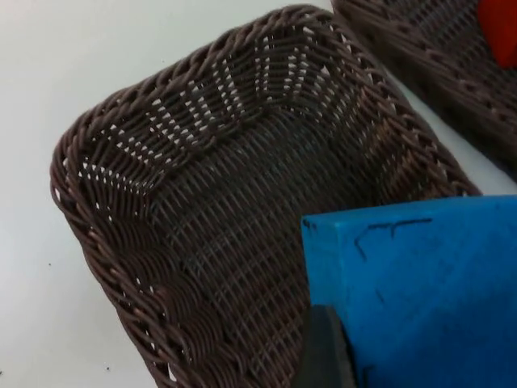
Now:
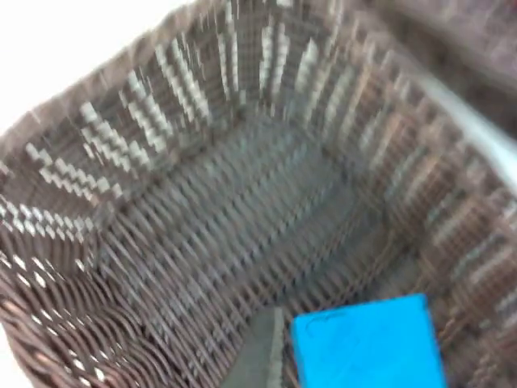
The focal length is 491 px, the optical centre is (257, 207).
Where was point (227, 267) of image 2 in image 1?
[248, 224]
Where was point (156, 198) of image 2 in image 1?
[196, 169]
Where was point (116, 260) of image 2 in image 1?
[163, 213]
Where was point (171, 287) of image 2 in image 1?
[204, 235]
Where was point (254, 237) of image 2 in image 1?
[269, 206]
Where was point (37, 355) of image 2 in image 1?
[111, 270]
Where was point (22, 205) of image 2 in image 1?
[104, 166]
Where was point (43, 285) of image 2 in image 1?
[116, 224]
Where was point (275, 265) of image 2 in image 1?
[282, 228]
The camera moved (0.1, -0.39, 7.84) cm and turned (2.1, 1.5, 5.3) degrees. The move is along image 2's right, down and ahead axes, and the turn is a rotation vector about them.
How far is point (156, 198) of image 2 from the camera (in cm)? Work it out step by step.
Match in image 1: (196, 169)
Lens distortion: small
Corrected for the turn = (196, 169) rotated by (-2.1, -1.5, -5.3) degrees = (181, 193)
Disparity in x = 181 − 156 = 25 px
Pixels from centre = 181 − 257 = -76 px
Depth = (focal length × move right − pixels from centre × move ahead) / disparity = (491 × 0.1 − (-76) × 7.84) / 25 = (49.1 − (-595.84)) / 25 = 644.94 / 25 = 25.8 cm
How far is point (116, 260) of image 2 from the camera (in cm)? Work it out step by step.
Match in image 1: (163, 213)
Lens distortion: small
Corrected for the turn = (163, 213) rotated by (-2.1, -1.5, -5.3) degrees = (151, 240)
Disparity in x = 151 − 116 = 35 px
Pixels from centre = 151 − 257 = -106 px
Depth = (focal length × move right − pixels from centre × move ahead) / disparity = (491 × 0.1 − (-106) × 7.84) / 35 = (49.1 − (-831.04)) / 35 = 880.14 / 35 = 25.1 cm
